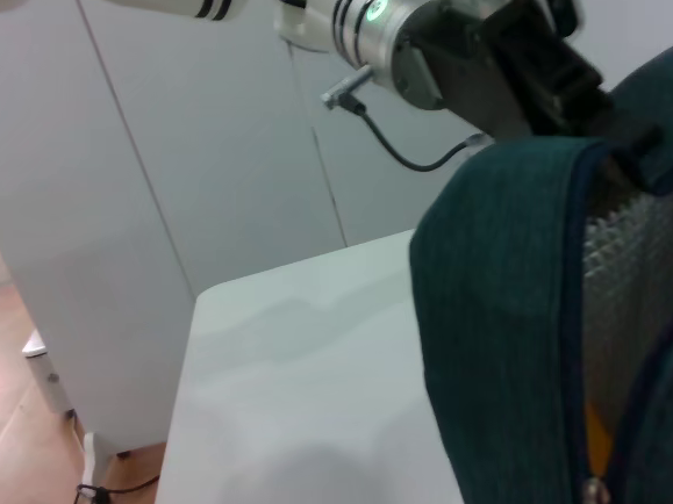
Q1. Report the point-to-point distance between the spot at (209, 88) and the spot at (207, 106). [m] Leave out the unit.
A1. 0.03

Q2. From the camera, how far is the spot at (207, 106) in m? Leave out the unit.
A2. 1.36

Q3. Work out how far the spot at (280, 325) is from the camera's viewpoint. [m] Leave out the unit.
A3. 0.66

Q4. How far are the spot at (234, 112) and the spot at (115, 465) from each other in m? Leave out the unit.
A4. 1.03

Q5. Find the real distance, not the image one, between the spot at (329, 373) and the spot at (280, 325). [m] Leave out the unit.
A5. 0.11

Q6. Depth-wise, how much farther is the spot at (234, 112) than the spot at (259, 319) in m? Leave out the unit.
A6. 0.68

Q7. How far does the camera sit from the spot at (329, 373) in m? Leave out the unit.
A7. 0.57

Q8. Quick sanity check: the spot at (209, 88) more than 3 meters out from the camera? True or false?
A8. False.

